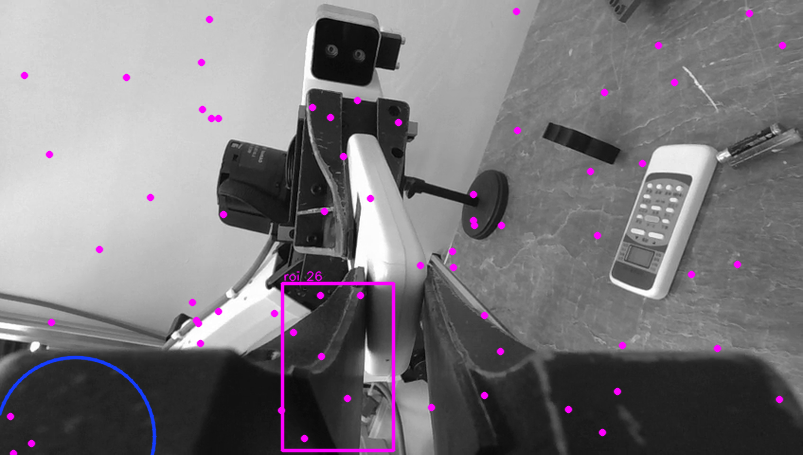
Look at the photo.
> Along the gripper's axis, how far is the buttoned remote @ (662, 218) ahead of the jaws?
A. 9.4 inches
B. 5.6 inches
B
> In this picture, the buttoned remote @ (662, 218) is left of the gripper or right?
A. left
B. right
B
